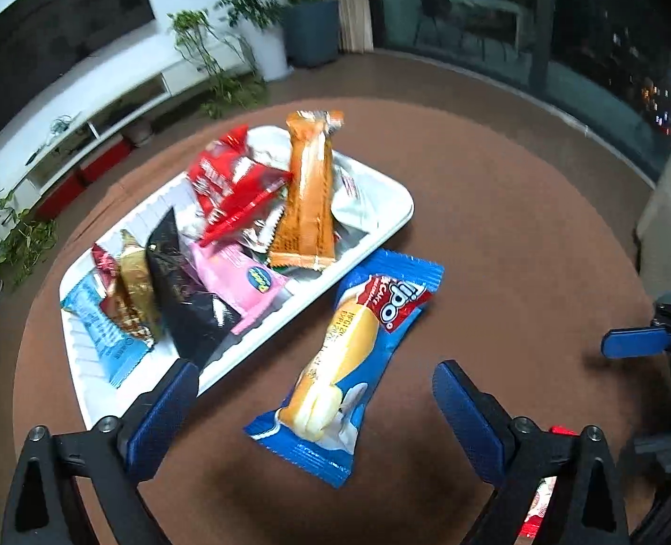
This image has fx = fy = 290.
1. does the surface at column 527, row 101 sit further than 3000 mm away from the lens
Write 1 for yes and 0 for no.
0
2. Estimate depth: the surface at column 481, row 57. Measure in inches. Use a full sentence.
In camera coordinates, the surface at column 481, row 57 has a depth of 71.7 in.
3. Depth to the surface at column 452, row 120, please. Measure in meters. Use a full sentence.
From the lens, the surface at column 452, row 120 is about 0.320 m away.
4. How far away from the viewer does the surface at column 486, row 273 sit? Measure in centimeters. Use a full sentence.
The surface at column 486, row 273 has a depth from the camera of 19.4 cm.
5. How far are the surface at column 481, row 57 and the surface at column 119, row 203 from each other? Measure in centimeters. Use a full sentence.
A straight line from the surface at column 481, row 57 to the surface at column 119, row 203 would be 288.0 cm long.
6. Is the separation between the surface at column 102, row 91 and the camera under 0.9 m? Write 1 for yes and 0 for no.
0
